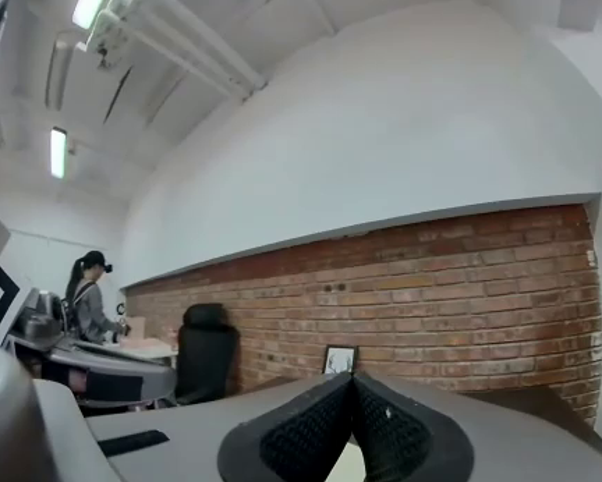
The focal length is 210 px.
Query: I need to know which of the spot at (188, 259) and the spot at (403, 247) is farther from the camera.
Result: the spot at (188, 259)
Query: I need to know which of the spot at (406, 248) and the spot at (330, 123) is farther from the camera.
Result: the spot at (330, 123)
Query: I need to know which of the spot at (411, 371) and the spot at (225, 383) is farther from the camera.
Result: the spot at (225, 383)
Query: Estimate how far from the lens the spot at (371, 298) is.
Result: 78.9 centimeters
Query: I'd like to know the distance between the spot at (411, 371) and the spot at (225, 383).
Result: 102.6 centimeters
